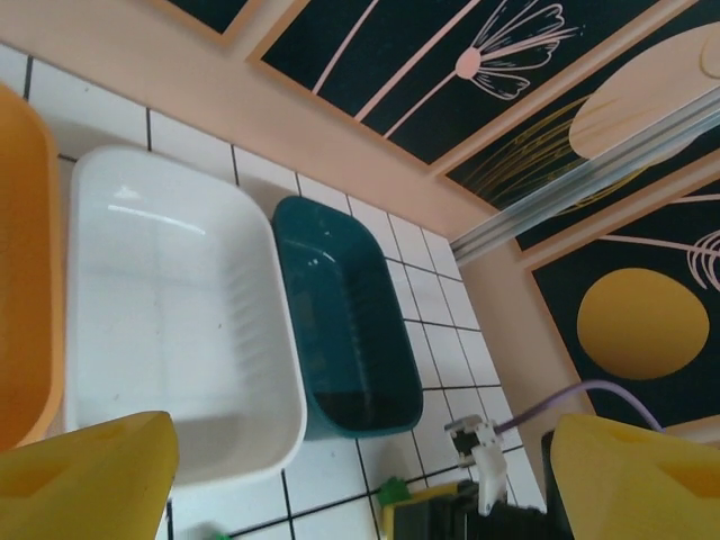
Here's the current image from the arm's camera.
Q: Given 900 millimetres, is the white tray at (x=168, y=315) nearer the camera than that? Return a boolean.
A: True
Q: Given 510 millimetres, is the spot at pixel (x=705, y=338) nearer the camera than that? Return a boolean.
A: False
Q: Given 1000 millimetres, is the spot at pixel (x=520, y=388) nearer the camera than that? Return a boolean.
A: True
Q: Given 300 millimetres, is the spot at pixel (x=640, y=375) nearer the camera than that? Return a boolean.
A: False
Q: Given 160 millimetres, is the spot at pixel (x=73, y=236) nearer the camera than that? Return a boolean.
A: False
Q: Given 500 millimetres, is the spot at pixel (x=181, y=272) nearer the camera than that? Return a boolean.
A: True
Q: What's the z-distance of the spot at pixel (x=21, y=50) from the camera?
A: 372 millimetres.
